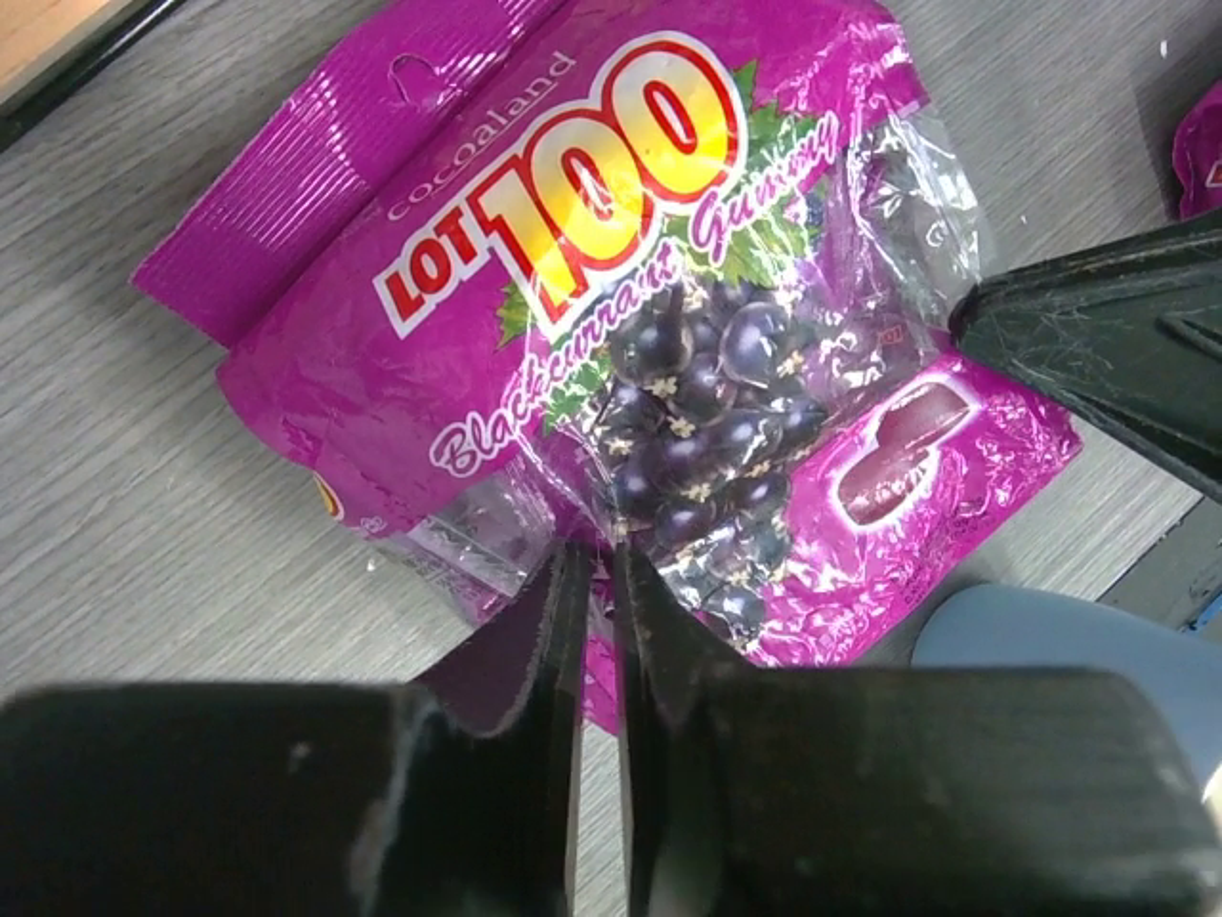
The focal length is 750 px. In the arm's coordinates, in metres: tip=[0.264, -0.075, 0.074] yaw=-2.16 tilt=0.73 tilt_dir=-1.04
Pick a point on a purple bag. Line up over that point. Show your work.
Purple bag: pixel (631, 287)
Spot straight below the gripper: (514, 479)
Offset right in the image ≈ 0.004 m
Offset up in the image ≈ 0.052 m
Image right, in the arm's axes = (cos(yaw), sin(yaw)) = (cos(-2.16), sin(-2.16)) = (-0.556, -0.831)
Image up, in the arm's axes = (-sin(yaw), cos(yaw)) = (0.831, -0.556)
Move = offset right × image right + offset up × image up = 0.004 × (-0.556, -0.831) + 0.052 × (0.831, -0.556) = (0.041, -0.032) m
Target = tip + move = (0.264, -0.075) + (0.041, -0.032) = (0.305, -0.107) m
Length of the move = √(0.041² + (-0.032)²) = 0.052 m
Lined up to begin with (within 0.02 m)? 0.052 ≥ 0.02, so no
